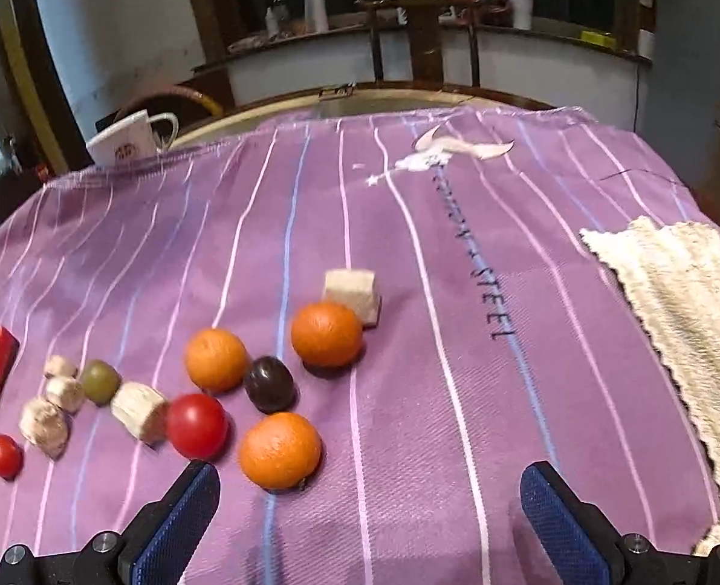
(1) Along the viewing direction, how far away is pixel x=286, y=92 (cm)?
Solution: roughly 139.8 cm
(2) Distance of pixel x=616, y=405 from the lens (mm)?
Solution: roughly 151 mm
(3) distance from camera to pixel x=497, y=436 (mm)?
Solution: roughly 150 mm
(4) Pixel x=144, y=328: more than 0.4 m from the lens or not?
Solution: no
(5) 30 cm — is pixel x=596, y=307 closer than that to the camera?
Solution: yes
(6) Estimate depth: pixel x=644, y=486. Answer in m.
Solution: roughly 0.118 m
